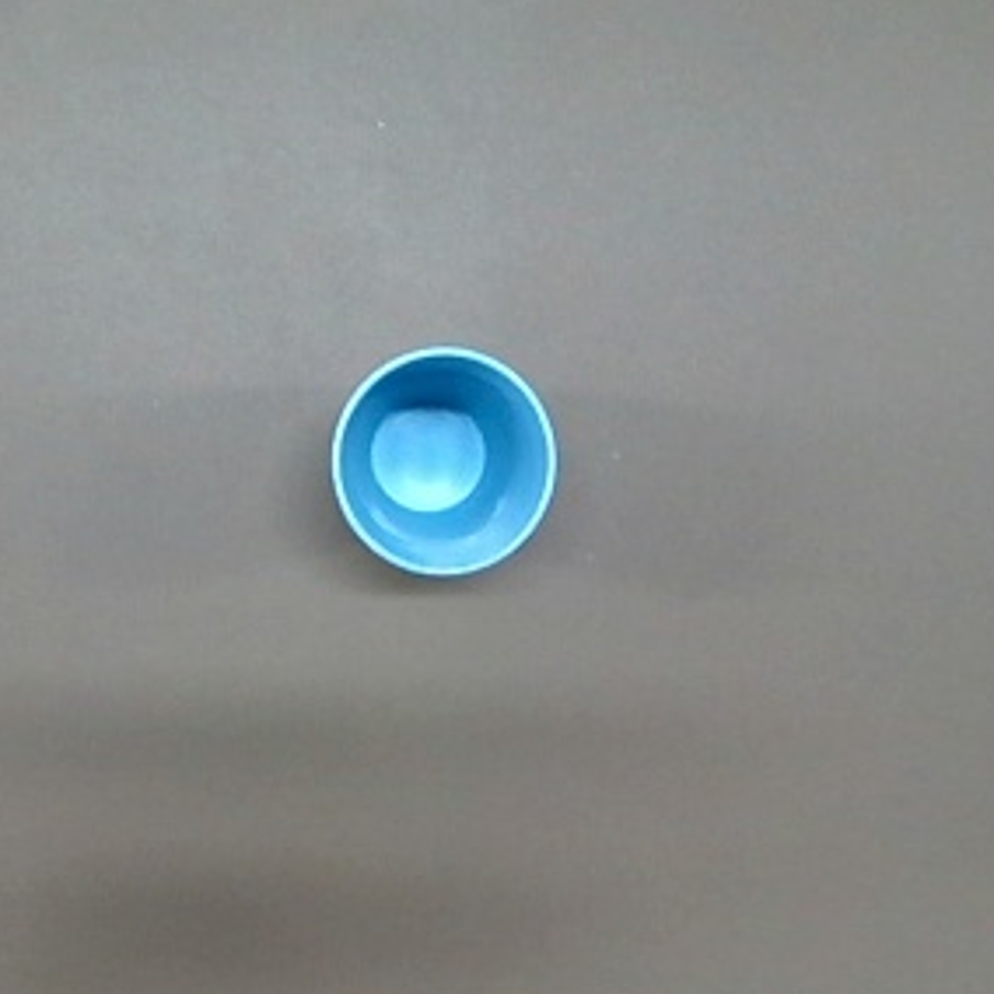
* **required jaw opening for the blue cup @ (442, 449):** 9.0 cm
